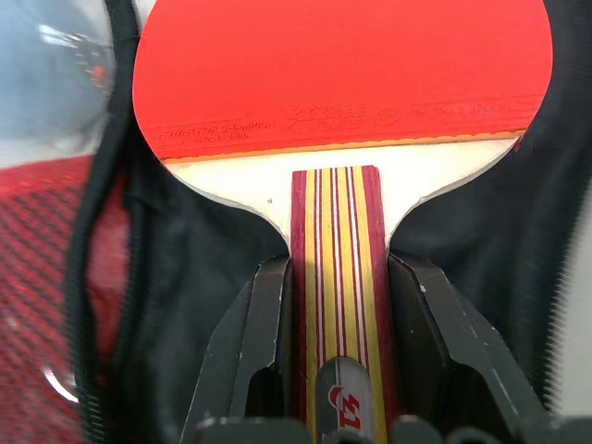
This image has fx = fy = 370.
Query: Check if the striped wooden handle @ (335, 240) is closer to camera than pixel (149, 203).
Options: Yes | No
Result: Yes
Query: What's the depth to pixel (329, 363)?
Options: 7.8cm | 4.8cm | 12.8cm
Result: 7.8cm
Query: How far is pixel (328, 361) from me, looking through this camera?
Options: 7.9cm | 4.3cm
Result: 7.9cm
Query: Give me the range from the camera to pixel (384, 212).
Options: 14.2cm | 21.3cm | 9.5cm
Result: 9.5cm
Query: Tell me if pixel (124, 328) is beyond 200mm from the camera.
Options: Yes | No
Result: No
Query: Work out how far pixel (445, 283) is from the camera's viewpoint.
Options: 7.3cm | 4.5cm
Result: 7.3cm
